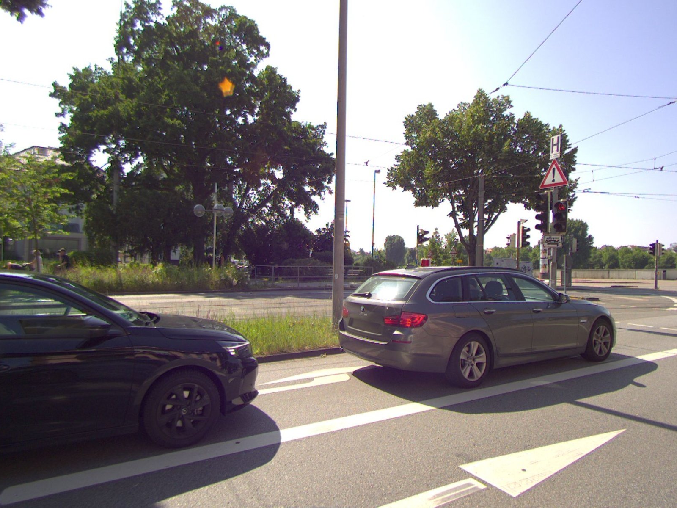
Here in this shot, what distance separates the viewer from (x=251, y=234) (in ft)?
131

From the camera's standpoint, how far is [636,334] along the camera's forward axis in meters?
8.86

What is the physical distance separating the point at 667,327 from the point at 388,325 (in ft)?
28.2

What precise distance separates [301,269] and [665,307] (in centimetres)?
1638

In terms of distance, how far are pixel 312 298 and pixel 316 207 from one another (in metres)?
33.4

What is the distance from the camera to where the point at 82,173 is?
89.6 ft

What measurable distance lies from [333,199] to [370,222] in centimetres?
4121

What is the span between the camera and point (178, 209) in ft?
80.3

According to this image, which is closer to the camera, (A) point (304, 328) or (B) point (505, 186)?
(A) point (304, 328)

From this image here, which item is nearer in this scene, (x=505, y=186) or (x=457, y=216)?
(x=505, y=186)

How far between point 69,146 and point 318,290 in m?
23.5

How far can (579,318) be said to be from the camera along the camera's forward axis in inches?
260

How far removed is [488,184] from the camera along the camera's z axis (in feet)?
110

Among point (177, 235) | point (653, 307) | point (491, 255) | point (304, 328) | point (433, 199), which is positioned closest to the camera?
point (304, 328)

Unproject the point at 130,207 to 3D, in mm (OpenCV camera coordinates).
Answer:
(-12483, -2665, 24574)

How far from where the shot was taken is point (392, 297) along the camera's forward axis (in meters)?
5.20

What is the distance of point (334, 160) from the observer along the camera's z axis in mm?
8080

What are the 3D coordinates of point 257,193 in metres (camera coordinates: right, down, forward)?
(-9.88, -7.05, 50.33)

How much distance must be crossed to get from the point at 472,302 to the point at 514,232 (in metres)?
13.6

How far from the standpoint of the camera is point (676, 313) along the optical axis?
1244 cm

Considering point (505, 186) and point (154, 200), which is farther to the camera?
point (505, 186)

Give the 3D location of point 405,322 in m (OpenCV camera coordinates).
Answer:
(0.79, 0.79, 5.01)

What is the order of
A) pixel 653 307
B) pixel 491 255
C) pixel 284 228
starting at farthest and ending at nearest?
pixel 284 228 → pixel 491 255 → pixel 653 307
